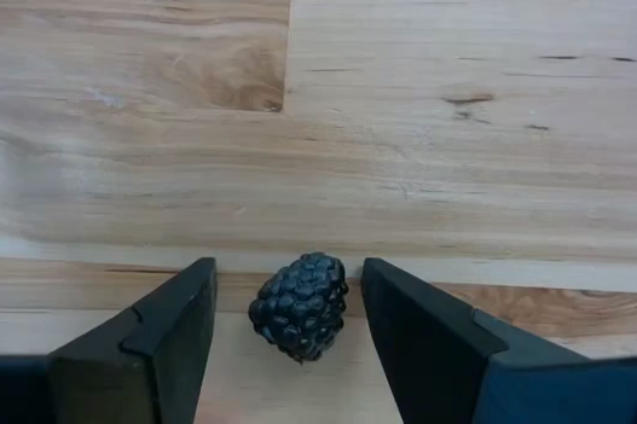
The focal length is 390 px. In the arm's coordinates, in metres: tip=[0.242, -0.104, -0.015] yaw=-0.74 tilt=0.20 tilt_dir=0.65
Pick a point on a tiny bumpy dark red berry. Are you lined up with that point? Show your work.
Tiny bumpy dark red berry: pixel (297, 308)
Spot straight below the gripper: (298, 278)
Offset right in the picture ≈ -0.003 m
Offset up in the picture ≈ -0.001 m
Picture right, in the arm's axes = (cos(yaw), sin(yaw)) = (cos(-0.74), sin(-0.74)) = (0.738, -0.674)
Picture up, in the arm's axes = (-sin(yaw), cos(yaw)) = (0.674, 0.738)
Move = offset right * picture right + offset up * picture up = -0.003 * (0.738, -0.674) + (-0.001) * (0.674, 0.738) = (-0.003, 0.001) m
Target = tip + move = (0.242, -0.104) + (-0.003, 0.001) = (0.239, -0.103) m
Distance to move = sqrt((-0.003)^2 + 0.001^2) = 0.003 m
Lined up (within 0.02 m)? 0.003 < 0.02, so yes
